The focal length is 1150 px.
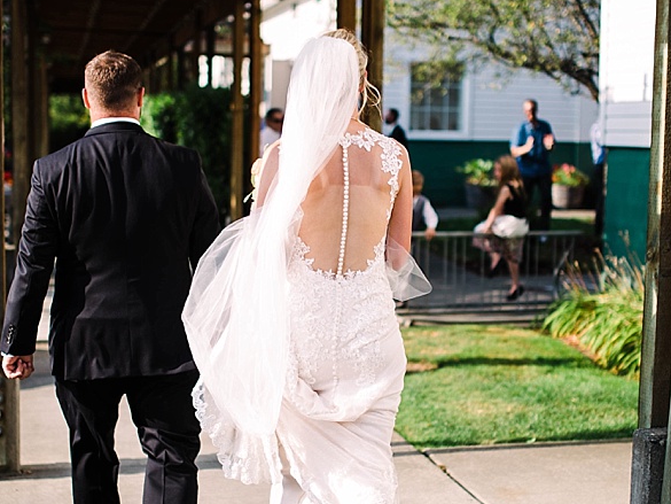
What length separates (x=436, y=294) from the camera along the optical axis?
11711 millimetres

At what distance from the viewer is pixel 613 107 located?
11697 millimetres

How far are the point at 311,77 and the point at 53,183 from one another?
0.97 metres

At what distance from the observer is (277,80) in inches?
679

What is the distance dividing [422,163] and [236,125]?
13.9 metres

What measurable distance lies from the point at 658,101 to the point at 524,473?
2.41 meters

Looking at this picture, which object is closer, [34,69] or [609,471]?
[609,471]

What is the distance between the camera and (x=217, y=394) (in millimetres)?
3775

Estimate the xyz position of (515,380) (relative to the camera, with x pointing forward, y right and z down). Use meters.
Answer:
(7.99, 1.25, 0.89)

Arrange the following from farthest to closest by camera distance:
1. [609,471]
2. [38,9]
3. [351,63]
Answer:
[38,9] → [609,471] → [351,63]

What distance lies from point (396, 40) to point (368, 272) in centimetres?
1866

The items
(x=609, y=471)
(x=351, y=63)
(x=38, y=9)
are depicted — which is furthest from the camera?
(x=38, y=9)

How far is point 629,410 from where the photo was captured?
23.7 feet

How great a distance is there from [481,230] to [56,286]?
759cm

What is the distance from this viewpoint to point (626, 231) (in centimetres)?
1103

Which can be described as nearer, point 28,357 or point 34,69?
point 28,357

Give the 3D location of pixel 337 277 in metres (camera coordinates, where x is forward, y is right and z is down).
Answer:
(3.80, 0.01, 0.08)

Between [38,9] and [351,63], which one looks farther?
[38,9]

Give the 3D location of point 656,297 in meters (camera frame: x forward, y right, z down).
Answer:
(4.00, 1.11, 0.16)

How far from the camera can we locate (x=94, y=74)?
13.3ft

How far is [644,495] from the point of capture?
3944 mm

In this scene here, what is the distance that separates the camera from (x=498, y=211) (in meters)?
11.7

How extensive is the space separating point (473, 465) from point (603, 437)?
1.03 metres
